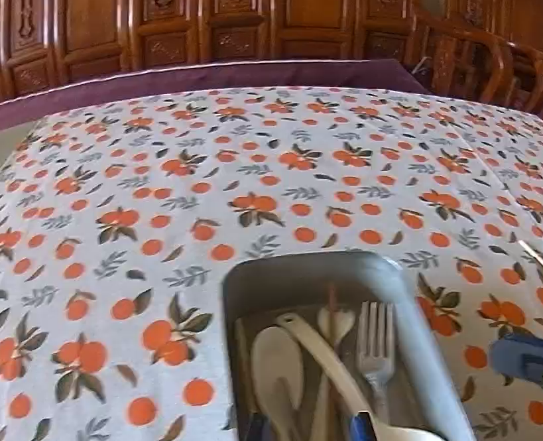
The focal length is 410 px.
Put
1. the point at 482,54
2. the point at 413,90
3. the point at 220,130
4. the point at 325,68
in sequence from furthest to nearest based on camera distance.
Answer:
the point at 325,68 > the point at 413,90 > the point at 482,54 > the point at 220,130

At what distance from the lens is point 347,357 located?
270mm

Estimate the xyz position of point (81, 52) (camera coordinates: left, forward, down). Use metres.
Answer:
(0.638, 1.199, -0.603)

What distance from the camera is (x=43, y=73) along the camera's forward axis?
120.3cm

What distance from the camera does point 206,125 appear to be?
57.2cm

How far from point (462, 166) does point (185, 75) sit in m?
0.883

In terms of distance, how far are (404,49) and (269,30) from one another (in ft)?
1.480

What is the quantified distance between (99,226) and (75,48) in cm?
111.6

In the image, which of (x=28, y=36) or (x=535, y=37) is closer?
(x=28, y=36)

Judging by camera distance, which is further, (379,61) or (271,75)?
(379,61)

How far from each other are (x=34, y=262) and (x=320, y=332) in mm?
287

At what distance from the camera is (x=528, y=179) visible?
1.652ft

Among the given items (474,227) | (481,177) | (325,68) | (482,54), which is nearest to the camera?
(474,227)

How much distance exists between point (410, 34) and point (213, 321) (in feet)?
4.203

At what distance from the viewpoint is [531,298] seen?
32.0 centimetres

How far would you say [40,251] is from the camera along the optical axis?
0.370 metres

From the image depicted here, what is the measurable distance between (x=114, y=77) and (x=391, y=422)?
1.264m

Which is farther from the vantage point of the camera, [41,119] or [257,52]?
[257,52]

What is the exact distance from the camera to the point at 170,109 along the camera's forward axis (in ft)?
2.066

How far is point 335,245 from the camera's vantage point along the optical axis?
36.9 centimetres

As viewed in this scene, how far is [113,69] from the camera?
1.236 metres

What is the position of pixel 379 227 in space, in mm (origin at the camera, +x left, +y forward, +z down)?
(-105, 390, 5)

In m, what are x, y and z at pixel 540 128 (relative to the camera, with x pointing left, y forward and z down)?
(-0.524, 0.686, -0.220)
